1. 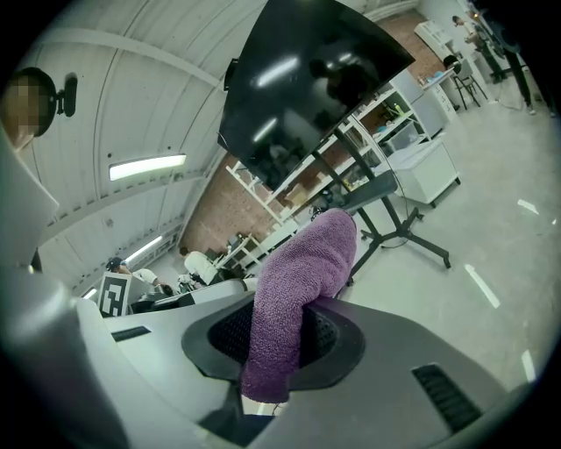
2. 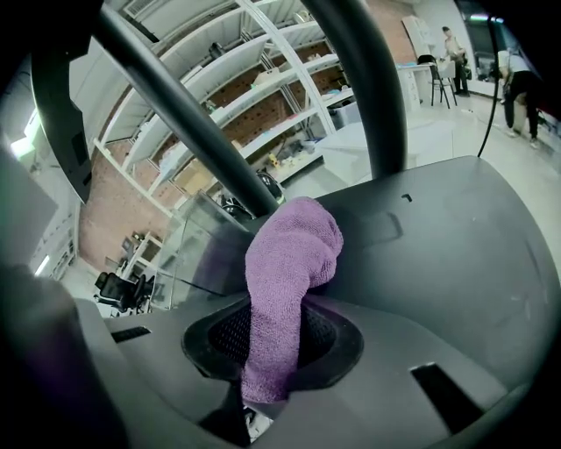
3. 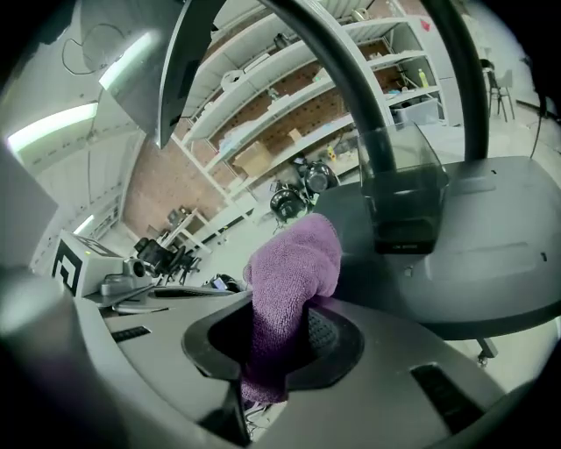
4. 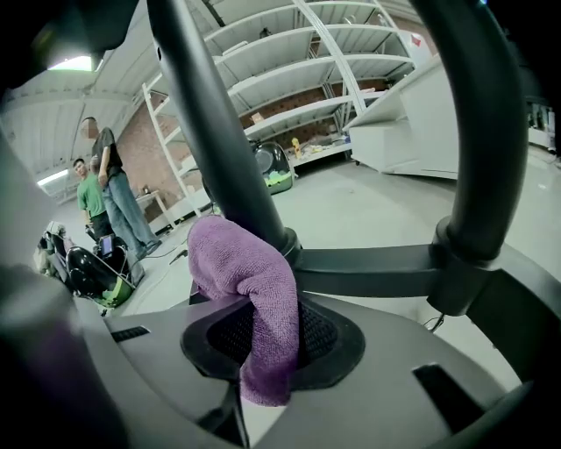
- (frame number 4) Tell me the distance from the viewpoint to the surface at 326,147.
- 3.6 ft
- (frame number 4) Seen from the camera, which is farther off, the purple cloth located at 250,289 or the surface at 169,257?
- The surface at 169,257
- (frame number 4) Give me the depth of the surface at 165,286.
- 1.4 ft
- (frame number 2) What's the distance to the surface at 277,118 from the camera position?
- 4.9 ft
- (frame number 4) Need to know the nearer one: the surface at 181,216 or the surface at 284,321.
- The surface at 284,321
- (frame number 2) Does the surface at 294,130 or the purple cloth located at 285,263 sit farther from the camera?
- The surface at 294,130
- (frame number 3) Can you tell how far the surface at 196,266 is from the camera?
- 7.5 ft
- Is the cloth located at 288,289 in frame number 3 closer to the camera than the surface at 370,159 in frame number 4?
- Yes
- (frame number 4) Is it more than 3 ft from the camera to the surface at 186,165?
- Yes
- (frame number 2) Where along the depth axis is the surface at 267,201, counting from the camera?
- 0.7 ft
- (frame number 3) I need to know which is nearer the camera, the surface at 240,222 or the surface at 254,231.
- The surface at 254,231
